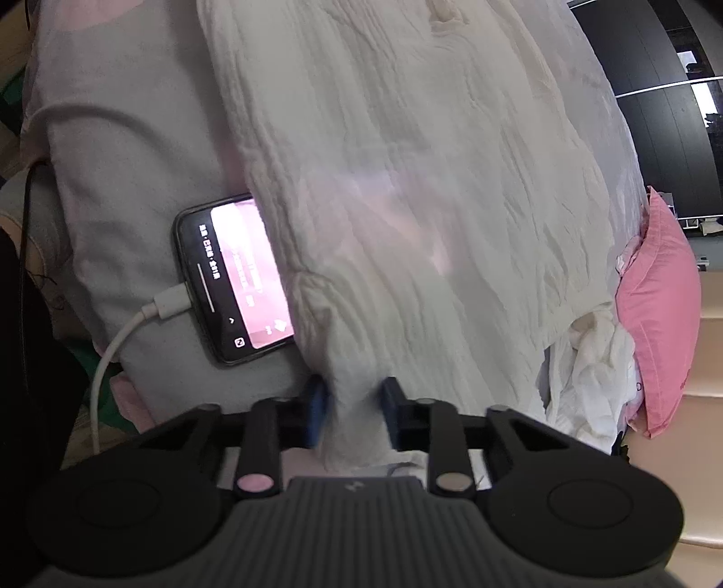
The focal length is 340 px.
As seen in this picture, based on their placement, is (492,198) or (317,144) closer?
(317,144)

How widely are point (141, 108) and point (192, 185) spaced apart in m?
0.053

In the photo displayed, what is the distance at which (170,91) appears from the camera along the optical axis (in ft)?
0.422

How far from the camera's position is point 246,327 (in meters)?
0.151

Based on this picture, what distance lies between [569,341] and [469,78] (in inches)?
10.93

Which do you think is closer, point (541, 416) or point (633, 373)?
point (541, 416)

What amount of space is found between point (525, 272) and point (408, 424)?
0.691ft

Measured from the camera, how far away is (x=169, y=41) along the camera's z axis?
12.4 centimetres

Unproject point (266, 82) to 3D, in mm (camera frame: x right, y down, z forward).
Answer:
(-47, -115, 144)

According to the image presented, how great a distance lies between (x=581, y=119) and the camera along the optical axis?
0.488m

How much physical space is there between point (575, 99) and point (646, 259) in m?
0.414

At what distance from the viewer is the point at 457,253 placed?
0.211 m

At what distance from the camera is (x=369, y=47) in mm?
181

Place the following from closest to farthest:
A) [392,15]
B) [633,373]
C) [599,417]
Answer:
[392,15]
[599,417]
[633,373]

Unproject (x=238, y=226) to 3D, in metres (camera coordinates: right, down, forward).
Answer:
(-0.055, -0.036, 0.149)

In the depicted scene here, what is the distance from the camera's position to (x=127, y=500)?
44 mm

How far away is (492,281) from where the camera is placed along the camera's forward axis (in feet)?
0.719

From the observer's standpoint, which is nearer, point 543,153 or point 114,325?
point 114,325

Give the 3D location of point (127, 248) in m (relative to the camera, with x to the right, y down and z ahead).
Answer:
(-0.103, -0.025, 0.126)

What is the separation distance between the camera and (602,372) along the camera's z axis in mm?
268

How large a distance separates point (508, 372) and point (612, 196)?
646 mm

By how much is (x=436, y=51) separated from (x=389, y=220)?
0.174 metres

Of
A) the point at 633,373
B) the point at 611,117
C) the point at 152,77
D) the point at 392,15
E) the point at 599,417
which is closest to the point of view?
the point at 152,77
